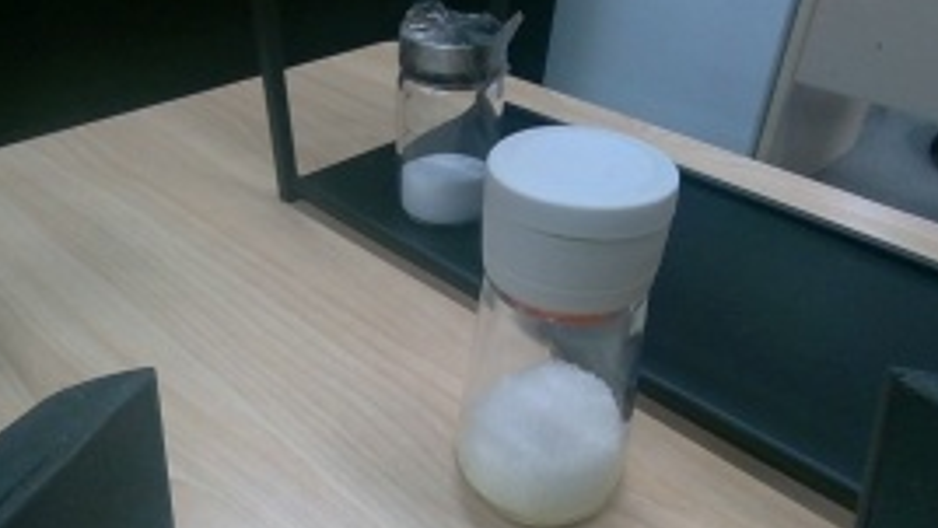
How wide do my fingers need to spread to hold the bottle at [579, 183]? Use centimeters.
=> About 5.4 centimeters.
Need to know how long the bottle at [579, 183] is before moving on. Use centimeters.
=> About 14.5 centimeters.
